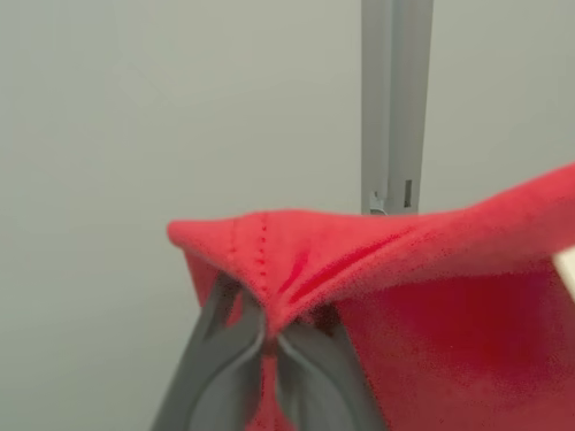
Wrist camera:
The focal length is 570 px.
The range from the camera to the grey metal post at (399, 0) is 52.9 cm.
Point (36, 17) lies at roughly 44.7 cm from the camera.
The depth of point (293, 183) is 58.5 cm.
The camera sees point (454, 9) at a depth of 54.8 cm.
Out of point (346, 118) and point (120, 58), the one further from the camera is point (346, 118).
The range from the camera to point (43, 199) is 51.8 cm.
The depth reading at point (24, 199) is 51.3 cm.
